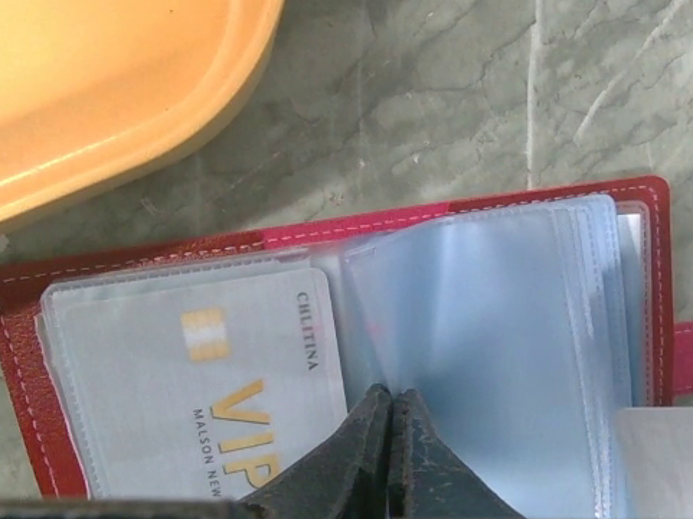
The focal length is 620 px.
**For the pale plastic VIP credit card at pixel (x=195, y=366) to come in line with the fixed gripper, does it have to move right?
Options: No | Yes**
Yes

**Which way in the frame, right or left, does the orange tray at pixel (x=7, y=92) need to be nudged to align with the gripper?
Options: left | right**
right

